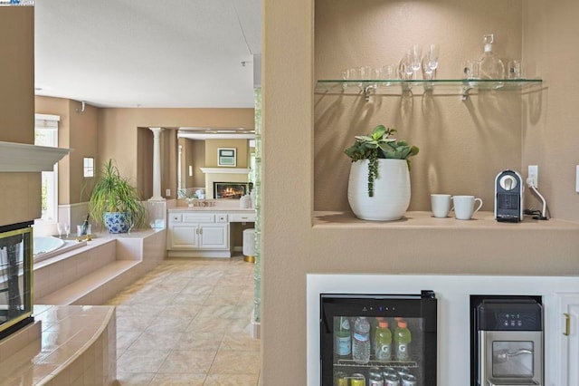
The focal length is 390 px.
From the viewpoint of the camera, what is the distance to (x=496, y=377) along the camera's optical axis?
1.35 meters

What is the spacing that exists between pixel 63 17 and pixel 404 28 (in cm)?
261

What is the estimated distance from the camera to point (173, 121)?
21.5ft

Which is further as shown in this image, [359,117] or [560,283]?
[359,117]

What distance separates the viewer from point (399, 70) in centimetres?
174

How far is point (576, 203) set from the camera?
1.45m

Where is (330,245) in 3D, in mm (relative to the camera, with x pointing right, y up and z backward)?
(149, -188, -1409)

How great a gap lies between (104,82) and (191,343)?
133 inches

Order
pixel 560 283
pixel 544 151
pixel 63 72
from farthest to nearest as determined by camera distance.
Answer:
pixel 63 72
pixel 544 151
pixel 560 283

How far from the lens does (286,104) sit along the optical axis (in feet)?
4.53

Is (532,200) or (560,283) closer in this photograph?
(560,283)

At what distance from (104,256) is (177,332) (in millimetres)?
2166

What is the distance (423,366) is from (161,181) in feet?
20.5

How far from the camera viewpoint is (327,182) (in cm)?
177

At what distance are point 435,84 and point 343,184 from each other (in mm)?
581

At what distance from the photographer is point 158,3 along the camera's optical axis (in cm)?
271

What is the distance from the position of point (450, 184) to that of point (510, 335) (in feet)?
2.25

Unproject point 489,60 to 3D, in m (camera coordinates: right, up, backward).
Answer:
(0.88, 0.58, -1.71)

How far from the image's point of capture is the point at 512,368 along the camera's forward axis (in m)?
1.37

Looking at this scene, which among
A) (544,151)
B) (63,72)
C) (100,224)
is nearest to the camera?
(544,151)

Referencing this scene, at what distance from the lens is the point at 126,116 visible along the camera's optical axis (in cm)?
650

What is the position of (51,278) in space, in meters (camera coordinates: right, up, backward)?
(-2.41, -0.86, -3.95)

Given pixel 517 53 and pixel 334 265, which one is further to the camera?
pixel 517 53
